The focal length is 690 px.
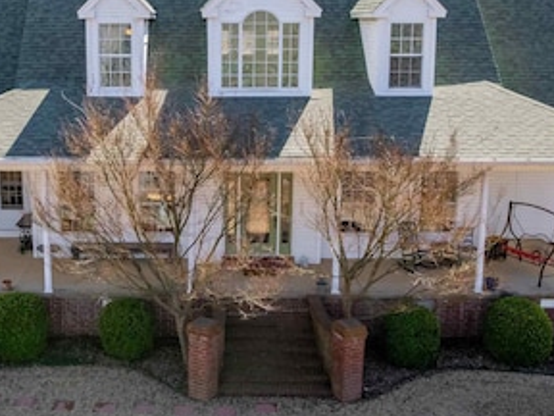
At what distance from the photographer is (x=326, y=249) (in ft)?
52.3

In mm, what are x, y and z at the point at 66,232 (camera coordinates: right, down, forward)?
(-3991, 464, 12748)

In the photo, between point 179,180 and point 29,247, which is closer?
point 179,180

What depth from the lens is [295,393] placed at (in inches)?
502

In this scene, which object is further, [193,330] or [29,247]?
[29,247]

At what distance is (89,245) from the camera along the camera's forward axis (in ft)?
41.4

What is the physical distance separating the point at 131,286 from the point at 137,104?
3906 mm

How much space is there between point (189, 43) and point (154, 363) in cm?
791

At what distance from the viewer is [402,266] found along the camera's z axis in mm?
15526

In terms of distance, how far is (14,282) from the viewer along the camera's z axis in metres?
14.2

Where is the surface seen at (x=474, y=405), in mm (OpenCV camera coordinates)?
(3273, 3311, 12765)

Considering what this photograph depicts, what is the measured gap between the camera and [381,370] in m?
13.8

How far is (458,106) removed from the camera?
16.1 meters

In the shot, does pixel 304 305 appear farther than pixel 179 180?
Yes

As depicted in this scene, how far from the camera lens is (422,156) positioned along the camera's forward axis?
13.1 m

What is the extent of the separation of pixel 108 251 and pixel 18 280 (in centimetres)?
324

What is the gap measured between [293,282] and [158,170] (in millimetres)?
4574

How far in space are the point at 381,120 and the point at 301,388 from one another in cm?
604

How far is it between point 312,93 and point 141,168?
223 inches

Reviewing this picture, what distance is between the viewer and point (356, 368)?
12.6 metres

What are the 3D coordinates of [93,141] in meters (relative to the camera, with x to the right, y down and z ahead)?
(-3.24, -1.16, 11.81)
